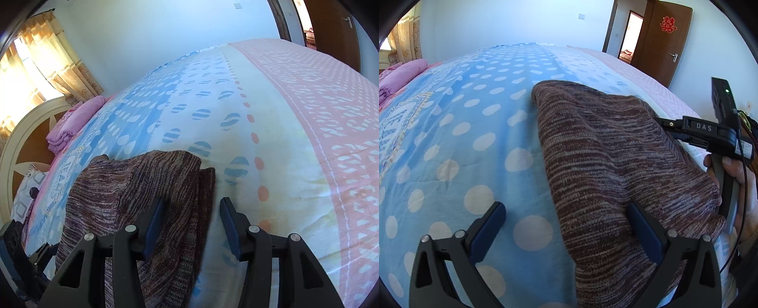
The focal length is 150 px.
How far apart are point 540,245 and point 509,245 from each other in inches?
0.89

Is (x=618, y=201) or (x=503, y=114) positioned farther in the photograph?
(x=503, y=114)

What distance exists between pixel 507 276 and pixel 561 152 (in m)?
0.096

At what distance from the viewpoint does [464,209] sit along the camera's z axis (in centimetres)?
9.3

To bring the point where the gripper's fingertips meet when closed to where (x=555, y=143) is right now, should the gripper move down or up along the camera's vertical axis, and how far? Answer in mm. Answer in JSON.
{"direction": "up", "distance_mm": 48}

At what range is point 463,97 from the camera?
7.88 inches

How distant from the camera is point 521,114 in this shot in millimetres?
175

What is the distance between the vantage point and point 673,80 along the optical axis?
4.402ft

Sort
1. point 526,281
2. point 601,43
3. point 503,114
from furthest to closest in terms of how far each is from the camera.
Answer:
point 601,43
point 503,114
point 526,281

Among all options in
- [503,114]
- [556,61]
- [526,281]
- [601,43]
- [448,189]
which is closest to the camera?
[526,281]

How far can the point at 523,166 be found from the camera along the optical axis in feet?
0.415

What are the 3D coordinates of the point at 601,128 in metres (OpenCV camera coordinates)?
(0.036, -0.032, 0.135)

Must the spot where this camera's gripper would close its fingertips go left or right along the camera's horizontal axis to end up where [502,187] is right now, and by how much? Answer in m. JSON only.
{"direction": "left", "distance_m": 0.051}

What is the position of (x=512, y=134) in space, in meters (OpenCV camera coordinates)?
(-0.057, -0.031, 0.151)

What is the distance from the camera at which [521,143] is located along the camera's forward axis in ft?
0.471

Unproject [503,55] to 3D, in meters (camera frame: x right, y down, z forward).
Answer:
(-0.255, -0.448, 0.444)

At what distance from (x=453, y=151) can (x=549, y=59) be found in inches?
16.50

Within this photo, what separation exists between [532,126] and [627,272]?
16.7cm

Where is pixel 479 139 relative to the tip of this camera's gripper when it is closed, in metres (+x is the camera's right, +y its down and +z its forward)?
(-0.095, -0.060, 0.012)

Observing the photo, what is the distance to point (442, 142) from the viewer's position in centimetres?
13.2

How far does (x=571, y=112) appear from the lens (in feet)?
0.389

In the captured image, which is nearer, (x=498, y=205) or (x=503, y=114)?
(x=498, y=205)

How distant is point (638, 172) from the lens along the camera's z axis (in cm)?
11.8

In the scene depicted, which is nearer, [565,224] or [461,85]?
[565,224]

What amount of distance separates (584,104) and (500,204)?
0.416 ft

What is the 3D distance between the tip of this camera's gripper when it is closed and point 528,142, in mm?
68

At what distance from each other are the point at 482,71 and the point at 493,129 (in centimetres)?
29.2
